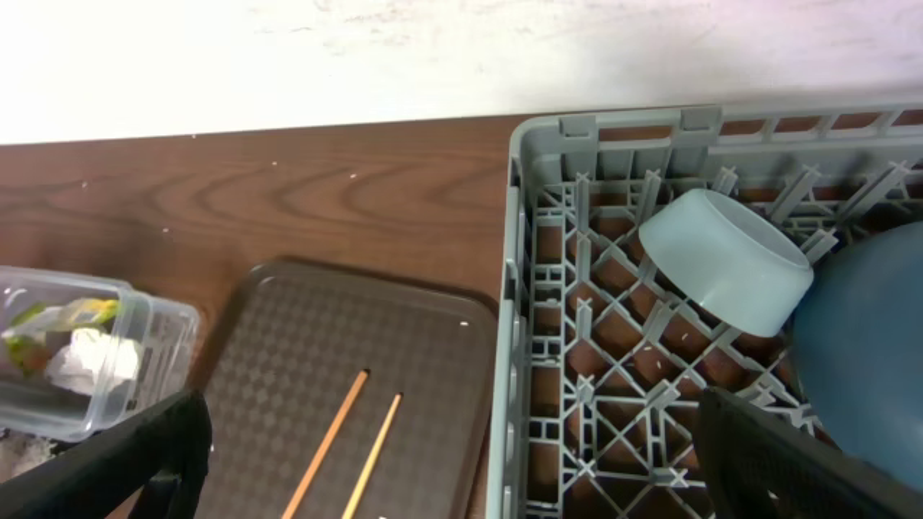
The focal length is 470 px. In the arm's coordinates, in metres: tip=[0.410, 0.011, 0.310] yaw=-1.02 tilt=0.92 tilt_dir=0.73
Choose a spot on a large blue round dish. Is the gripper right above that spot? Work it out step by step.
Large blue round dish: pixel (857, 352)
Going straight down, the gripper lands at: (549, 479)
Offset right in the picture ~ 0.193 m
Offset up in the picture ~ 0.067 m
Picture right, in the arm's axes = (cos(yaw), sin(yaw)) = (cos(-1.02), sin(-1.02)) = (0.523, -0.852)
Picture up, in the arm's axes = (-sin(yaw), cos(yaw)) = (0.852, 0.523)
Move = offset right * picture right + offset up * picture up = 0.193 * (0.523, -0.852) + 0.067 * (0.852, 0.523) = (0.158, -0.129) m
Target = tip + move = (0.410, 0.011) + (0.158, -0.129) = (0.568, -0.118) m
Distance to move = sqrt(0.158**2 + (-0.129)**2) = 0.204 m
Lined up (within 0.02 m)? 0.204 >= 0.02, so no
